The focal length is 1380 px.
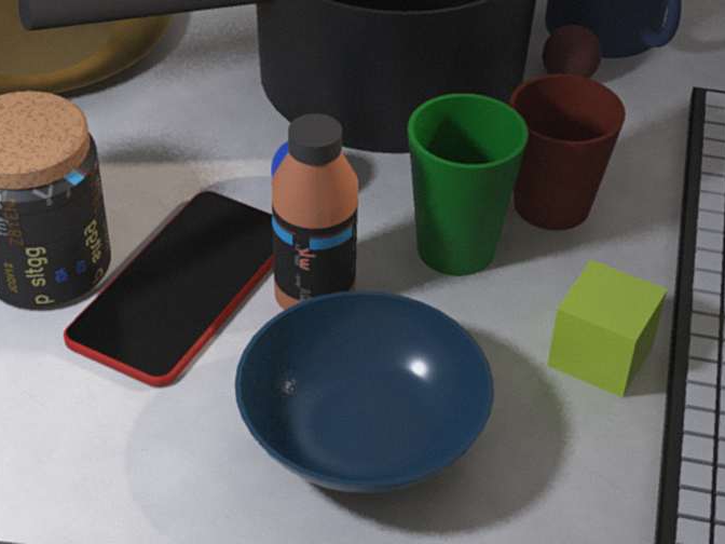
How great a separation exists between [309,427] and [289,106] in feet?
0.923

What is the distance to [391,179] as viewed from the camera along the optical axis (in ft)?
3.052

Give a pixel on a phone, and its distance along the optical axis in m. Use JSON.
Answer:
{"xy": [176, 290], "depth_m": 0.837}

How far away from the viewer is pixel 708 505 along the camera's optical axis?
720 millimetres

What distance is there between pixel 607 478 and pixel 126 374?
0.913 ft

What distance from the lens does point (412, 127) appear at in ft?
2.675

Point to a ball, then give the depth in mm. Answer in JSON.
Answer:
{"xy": [572, 52], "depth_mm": 983}

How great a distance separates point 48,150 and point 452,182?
23.1 cm

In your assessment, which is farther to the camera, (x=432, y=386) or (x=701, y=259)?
(x=701, y=259)

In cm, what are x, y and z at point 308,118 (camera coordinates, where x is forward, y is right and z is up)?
(77.2, -3.0, 8.6)

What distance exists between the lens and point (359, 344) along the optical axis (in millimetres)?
801

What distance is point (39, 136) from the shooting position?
780 millimetres

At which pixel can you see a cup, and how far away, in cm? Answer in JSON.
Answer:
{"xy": [463, 192], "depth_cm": 80.6}

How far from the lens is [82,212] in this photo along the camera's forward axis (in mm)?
798

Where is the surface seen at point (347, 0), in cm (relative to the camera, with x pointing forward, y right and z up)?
(108.0, -1.1, 21.2)

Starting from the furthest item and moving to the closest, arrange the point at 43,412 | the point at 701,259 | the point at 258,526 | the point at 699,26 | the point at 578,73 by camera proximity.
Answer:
1. the point at 699,26
2. the point at 578,73
3. the point at 701,259
4. the point at 43,412
5. the point at 258,526

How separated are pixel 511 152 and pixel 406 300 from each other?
119 mm

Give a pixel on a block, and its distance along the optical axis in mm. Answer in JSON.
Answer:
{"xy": [605, 327], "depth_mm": 769}

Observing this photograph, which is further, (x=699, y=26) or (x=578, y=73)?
(x=699, y=26)

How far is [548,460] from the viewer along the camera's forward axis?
761 mm

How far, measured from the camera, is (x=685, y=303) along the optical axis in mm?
832
